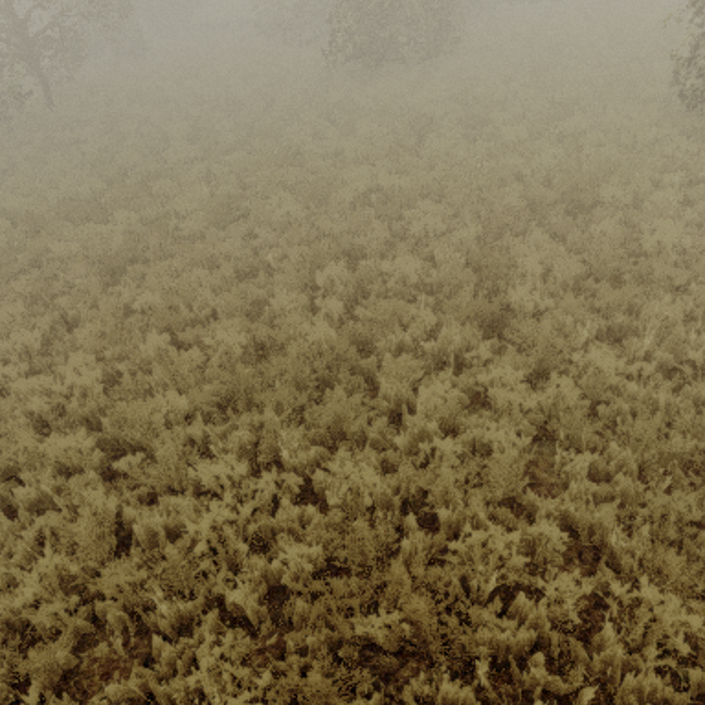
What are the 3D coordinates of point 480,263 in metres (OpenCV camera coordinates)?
(1.89, -1.29, 9.12)

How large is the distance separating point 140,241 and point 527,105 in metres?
10.5

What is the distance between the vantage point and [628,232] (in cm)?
892

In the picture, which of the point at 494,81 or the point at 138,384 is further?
the point at 494,81

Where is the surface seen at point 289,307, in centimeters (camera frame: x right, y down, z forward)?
(-96, -63, 875)

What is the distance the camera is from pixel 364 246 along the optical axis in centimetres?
1027

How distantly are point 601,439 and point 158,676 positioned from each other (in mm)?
4514

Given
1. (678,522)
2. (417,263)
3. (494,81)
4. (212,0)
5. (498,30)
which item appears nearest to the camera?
(678,522)

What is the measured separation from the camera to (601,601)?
15.2 ft

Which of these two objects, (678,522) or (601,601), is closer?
(601,601)

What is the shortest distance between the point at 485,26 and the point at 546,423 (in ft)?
84.8

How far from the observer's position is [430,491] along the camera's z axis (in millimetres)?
5686

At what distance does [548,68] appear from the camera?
18253 millimetres

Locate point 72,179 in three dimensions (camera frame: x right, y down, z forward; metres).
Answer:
(-7.49, -4.56, 15.71)

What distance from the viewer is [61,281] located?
10.4m

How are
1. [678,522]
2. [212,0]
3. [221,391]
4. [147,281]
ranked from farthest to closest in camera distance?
1. [212,0]
2. [147,281]
3. [221,391]
4. [678,522]

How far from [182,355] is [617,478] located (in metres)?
5.01

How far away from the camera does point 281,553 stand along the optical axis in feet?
15.8

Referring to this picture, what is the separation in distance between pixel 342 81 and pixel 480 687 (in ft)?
71.7

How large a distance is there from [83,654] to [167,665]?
877 mm

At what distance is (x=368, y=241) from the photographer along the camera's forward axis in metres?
10.2

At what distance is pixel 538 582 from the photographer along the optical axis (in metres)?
4.37

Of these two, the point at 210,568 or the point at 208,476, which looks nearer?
the point at 210,568
